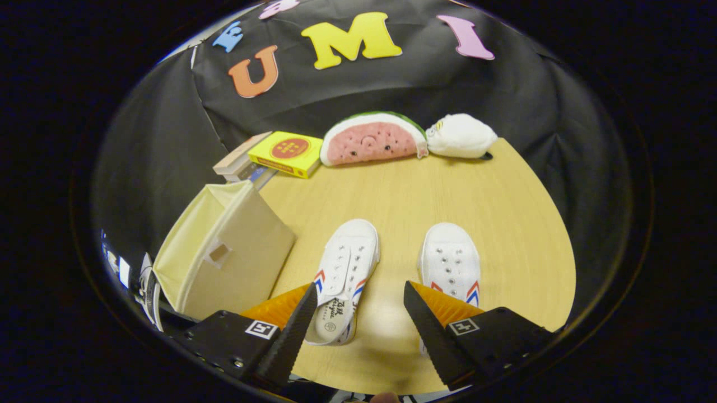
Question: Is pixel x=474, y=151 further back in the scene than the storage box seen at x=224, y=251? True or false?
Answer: true

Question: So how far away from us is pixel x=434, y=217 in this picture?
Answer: ~31.2 centimeters

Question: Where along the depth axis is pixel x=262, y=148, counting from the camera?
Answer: ~52.2 centimeters

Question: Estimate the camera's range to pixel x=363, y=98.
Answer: ~58.9 centimeters

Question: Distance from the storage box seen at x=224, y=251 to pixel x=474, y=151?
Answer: ~54.9 centimeters

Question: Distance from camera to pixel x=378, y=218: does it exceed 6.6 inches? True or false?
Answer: true

